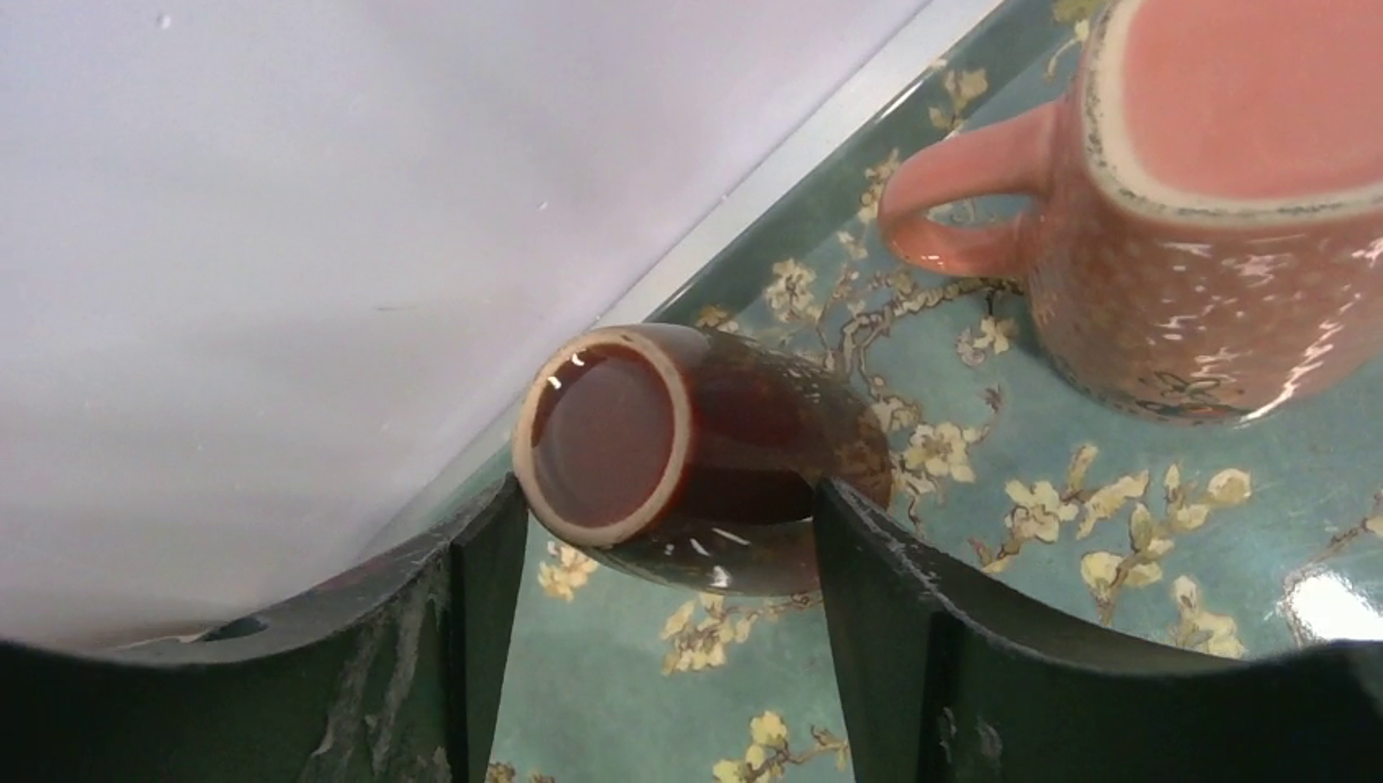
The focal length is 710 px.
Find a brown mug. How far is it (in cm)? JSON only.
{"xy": [684, 431], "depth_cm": 11.8}
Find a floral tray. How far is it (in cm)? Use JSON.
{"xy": [1188, 534], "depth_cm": 15.6}
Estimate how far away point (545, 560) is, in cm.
24.3
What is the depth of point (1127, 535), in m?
0.16
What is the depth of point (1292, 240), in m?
0.09
